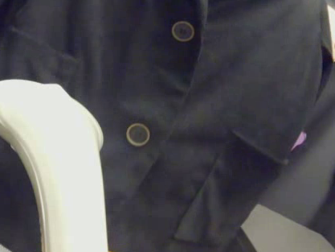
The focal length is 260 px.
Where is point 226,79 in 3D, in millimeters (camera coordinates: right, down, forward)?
(62, -52, 251)

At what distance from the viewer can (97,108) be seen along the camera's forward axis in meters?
0.219

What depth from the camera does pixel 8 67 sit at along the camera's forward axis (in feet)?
0.633

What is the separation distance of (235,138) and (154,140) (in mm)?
89

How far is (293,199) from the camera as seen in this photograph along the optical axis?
1029 millimetres

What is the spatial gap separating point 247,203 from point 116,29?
25.6 cm

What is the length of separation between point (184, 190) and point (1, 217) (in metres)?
0.184

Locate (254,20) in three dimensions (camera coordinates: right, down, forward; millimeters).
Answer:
(109, -134, 257)

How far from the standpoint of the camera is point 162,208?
248mm

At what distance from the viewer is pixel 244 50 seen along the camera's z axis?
0.256m

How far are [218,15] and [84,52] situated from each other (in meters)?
0.143

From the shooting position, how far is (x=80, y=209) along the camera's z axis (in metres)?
0.102

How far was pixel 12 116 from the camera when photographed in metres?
0.105

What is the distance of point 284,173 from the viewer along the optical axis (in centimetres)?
100.3

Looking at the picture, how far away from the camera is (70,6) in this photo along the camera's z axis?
0.200 m

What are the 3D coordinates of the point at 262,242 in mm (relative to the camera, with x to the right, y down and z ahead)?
(158, 185, 331)

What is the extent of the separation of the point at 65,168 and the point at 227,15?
9.34 inches

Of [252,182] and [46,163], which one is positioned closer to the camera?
[46,163]

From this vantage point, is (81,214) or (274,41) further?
(274,41)

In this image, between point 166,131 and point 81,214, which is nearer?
point 81,214

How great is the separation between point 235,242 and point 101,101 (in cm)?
29.6

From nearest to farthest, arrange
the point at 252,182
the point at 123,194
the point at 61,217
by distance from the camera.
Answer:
the point at 61,217
the point at 123,194
the point at 252,182

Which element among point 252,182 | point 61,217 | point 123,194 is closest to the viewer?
point 61,217
